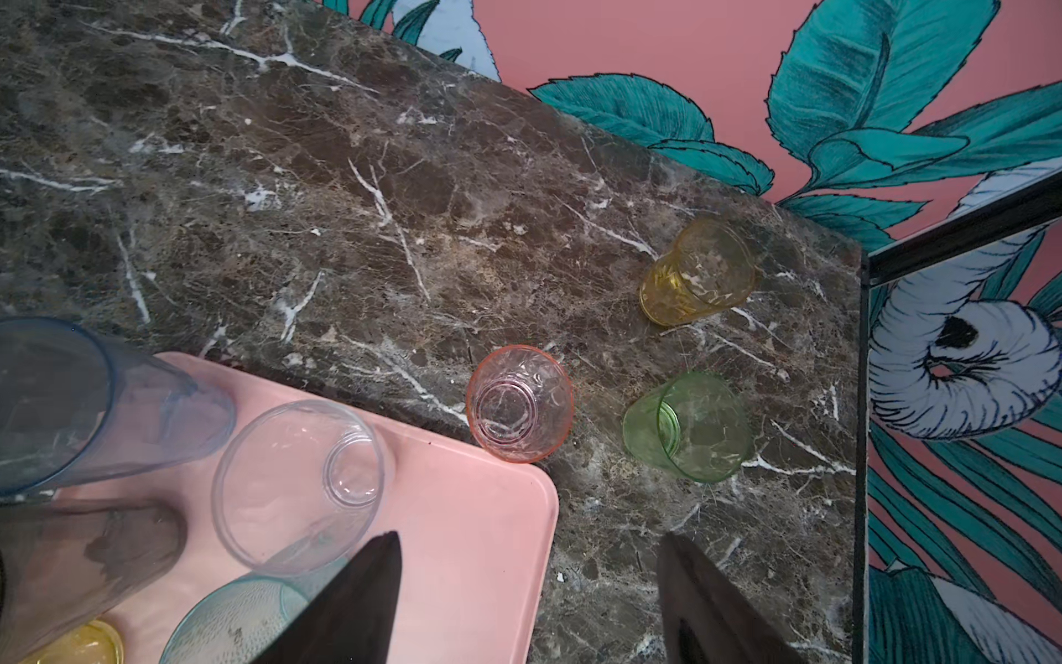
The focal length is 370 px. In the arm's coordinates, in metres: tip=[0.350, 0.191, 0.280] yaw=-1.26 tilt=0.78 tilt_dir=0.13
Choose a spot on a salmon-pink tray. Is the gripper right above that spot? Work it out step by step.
Salmon-pink tray: at (470, 508)
Where the gripper would land: (474, 490)
Error right in the picture ≈ -0.003 m
Error up in the picture ≈ -0.014 m
Picture right, in the arm's axes = (cos(yaw), sin(yaw)) = (cos(-1.26), sin(-1.26)) = (0.306, -0.952)
Picture up, in the arm's axes = (-sin(yaw), cos(yaw)) = (0.952, 0.306)
Move = error right * picture right + error up * picture up = -0.003 * (0.306, -0.952) + (-0.014) * (0.952, 0.306) = (-0.014, -0.001) m
Target = tip + move = (0.350, 0.191) + (-0.014, -0.001) = (0.336, 0.190) m
Distance to move = sqrt((-0.014)^2 + (-0.001)^2) = 0.014 m
Lined up (within 0.02 m)? 0.014 < 0.02, so yes
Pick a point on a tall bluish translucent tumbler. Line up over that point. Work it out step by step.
Tall bluish translucent tumbler: at (105, 413)
Where the gripper would land: (474, 490)
Error right in the picture ≈ -0.192 m
Error up in the picture ≈ 0.046 m
Picture right, in the arm's axes = (cos(yaw), sin(yaw)) = (cos(-1.26), sin(-1.26)) = (0.306, -0.952)
Picture up, in the arm's axes = (-sin(yaw), cos(yaw)) = (0.952, 0.306)
Move = error right * picture right + error up * picture up = -0.192 * (0.306, -0.952) + 0.046 * (0.952, 0.306) = (-0.015, 0.197) m
Target = tip + move = (0.350, 0.191) + (-0.015, 0.197) = (0.335, 0.388) m
Distance to move = sqrt((-0.015)^2 + 0.197^2) = 0.198 m
Lined up already (within 0.02 m)? 0.198 >= 0.02, so no
